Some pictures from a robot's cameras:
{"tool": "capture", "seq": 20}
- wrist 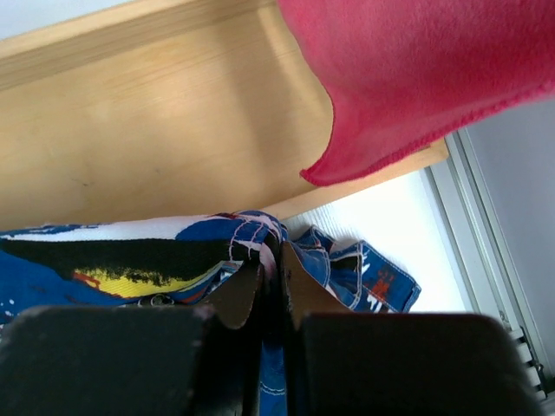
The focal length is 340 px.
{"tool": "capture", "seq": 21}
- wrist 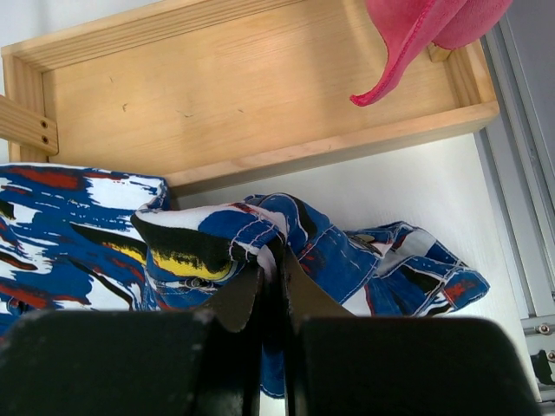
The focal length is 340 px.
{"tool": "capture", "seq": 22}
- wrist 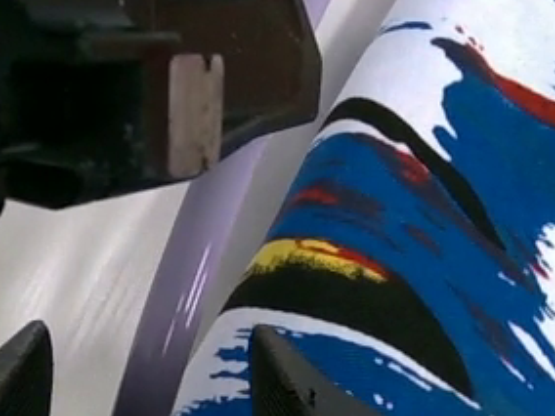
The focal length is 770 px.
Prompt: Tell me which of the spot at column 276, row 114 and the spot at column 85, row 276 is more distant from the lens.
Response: The spot at column 85, row 276 lies farther out.

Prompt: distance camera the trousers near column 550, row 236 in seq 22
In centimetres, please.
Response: That's 25.5 cm.

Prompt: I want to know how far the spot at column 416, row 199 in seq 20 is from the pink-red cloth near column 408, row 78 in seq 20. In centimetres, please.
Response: About 23.9 cm, straight-line.

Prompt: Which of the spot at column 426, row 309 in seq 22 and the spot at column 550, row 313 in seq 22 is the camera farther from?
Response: Looks like the spot at column 550, row 313 in seq 22.

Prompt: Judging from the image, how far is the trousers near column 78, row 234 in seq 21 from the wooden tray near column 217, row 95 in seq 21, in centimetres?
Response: I'd say 24.1 cm.

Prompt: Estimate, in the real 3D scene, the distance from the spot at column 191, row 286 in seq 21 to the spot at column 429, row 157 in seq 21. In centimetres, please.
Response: That's roughly 34.6 cm.

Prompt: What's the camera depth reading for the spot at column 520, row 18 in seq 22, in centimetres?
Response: I'd say 26.2 cm.

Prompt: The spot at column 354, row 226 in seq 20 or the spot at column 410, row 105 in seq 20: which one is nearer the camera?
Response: the spot at column 410, row 105 in seq 20

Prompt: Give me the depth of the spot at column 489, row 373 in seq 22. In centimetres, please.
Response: I'd estimate 22.5 cm.

